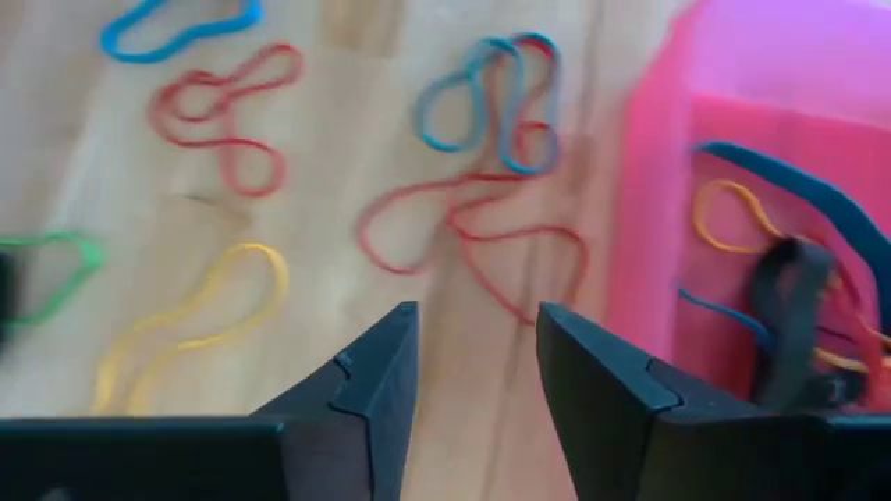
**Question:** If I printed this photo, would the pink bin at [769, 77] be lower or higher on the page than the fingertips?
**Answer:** Higher

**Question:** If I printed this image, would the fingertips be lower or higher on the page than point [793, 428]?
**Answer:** Higher

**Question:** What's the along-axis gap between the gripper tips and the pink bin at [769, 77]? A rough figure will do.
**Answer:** 160 mm

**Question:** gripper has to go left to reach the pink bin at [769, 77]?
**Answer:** Nope

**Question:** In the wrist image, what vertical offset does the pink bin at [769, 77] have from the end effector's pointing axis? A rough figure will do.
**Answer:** Up: 58 mm

